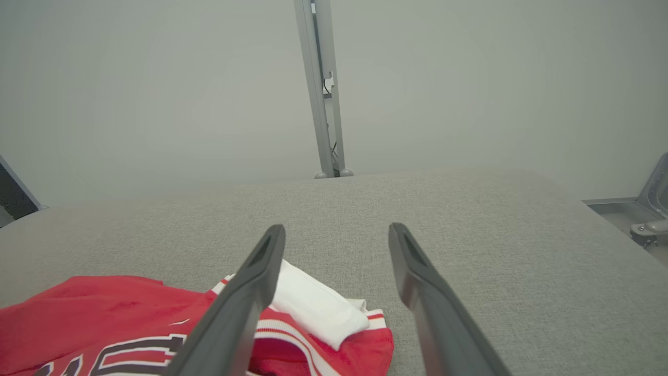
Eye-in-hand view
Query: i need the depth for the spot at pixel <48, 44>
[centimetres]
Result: 57.8
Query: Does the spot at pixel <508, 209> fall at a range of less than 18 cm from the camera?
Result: No.
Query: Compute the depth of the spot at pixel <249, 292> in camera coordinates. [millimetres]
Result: 74
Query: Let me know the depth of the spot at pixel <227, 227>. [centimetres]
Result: 35.0
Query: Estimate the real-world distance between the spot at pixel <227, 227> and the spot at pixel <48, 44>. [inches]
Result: 28.6
